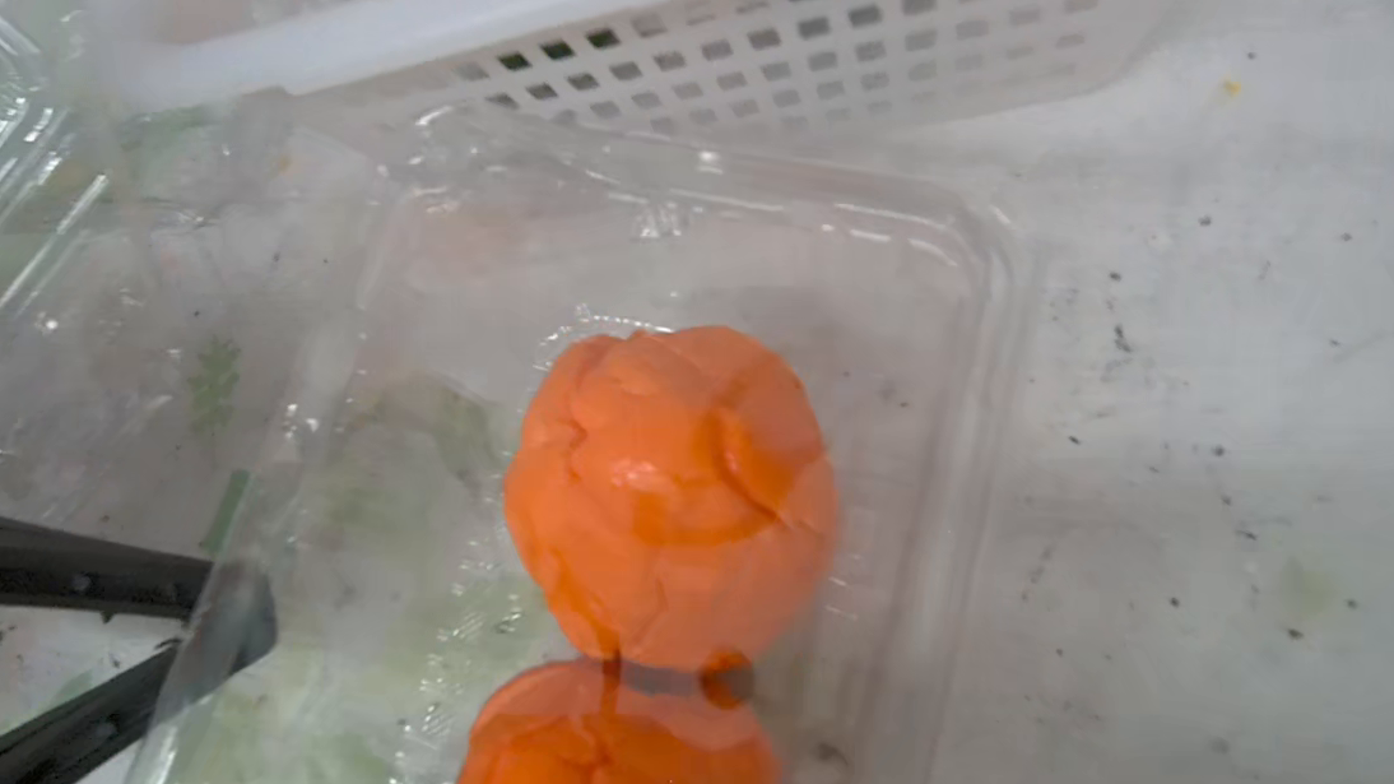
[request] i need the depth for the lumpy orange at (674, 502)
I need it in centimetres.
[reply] 15.3 cm
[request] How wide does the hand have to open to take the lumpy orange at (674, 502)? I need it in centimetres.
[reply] 6.4 cm
